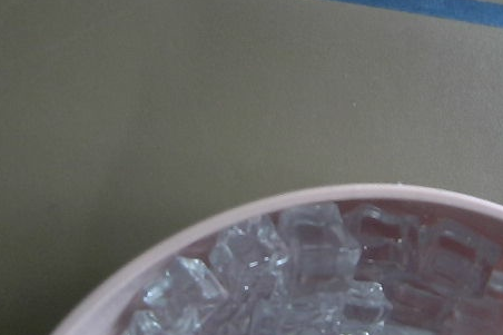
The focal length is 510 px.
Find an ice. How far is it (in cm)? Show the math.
Location: (324, 249)
Endpoints: (291, 253), (356, 240)
Span in pixels = sqrt((356 - 291)**2 + (253 - 240)**2) = 66 px
Actual span ~ 2.3 cm
Depth = focal length * actual span / span in pixels = 510 * 2.3 / 66 = 17.8 cm
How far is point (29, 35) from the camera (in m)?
0.216
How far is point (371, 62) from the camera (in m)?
0.226
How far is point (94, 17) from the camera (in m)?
0.217
